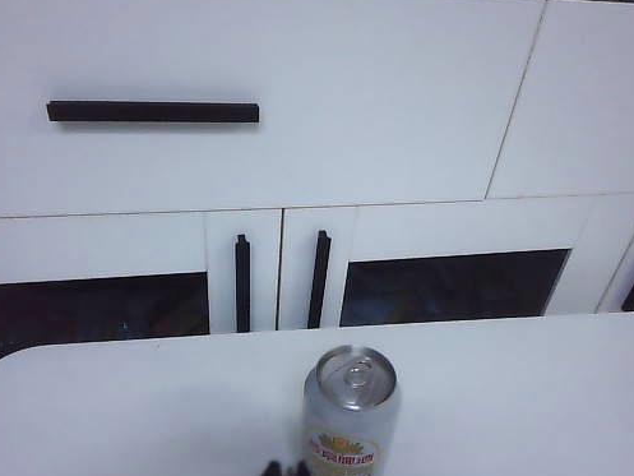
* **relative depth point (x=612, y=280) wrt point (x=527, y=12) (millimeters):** 225
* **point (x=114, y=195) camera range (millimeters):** 493
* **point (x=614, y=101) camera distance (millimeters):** 525
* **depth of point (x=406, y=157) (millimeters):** 522
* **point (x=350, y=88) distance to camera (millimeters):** 471
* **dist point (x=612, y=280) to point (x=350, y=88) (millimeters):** 426
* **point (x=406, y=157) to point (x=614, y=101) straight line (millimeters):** 199
